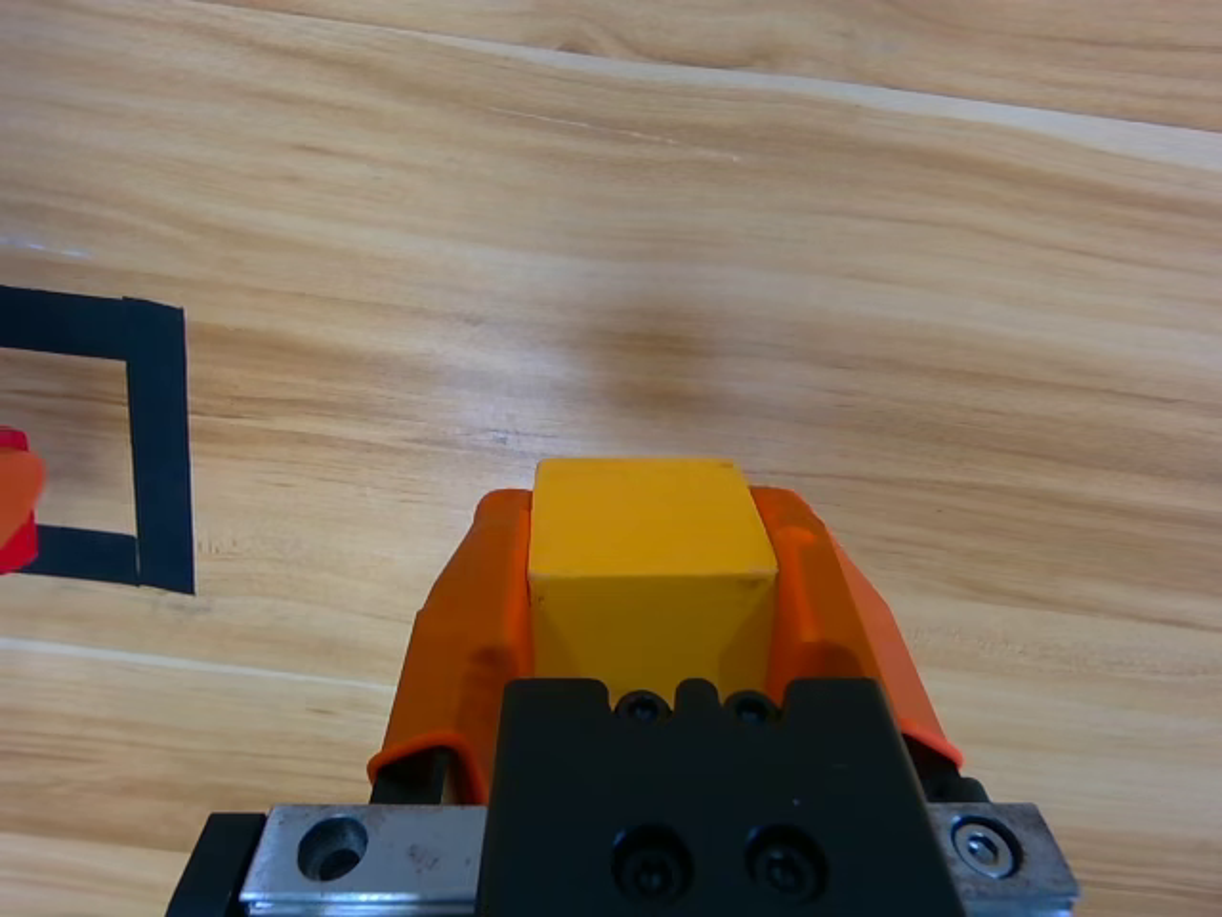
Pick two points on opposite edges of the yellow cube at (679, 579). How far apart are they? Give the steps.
Real size ≈ 3.8 cm
Opposite edges: (529, 579), (774, 579)
Size in pixels = 774 − 529 = 245 px
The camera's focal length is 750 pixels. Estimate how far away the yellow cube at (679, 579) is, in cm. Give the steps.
Depth = focal length × real size / size in pixels = 750 × 3.8 / 245 = 11.6 cm
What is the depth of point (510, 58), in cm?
21.3
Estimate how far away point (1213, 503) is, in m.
0.250
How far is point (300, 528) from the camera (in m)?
0.260
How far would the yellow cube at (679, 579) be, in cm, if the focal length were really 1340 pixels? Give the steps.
Depth = focal length × real size / size in pixels = 1340 × 3.8 / 245 = 20.8 cm
